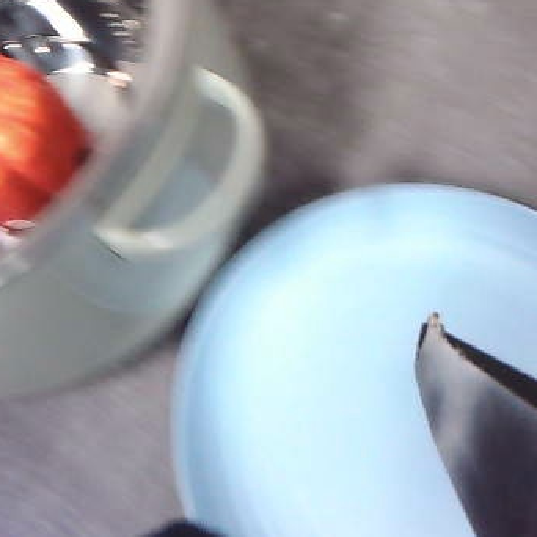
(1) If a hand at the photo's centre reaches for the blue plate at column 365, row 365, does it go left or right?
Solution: right
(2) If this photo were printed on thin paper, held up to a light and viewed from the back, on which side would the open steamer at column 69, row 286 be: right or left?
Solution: right
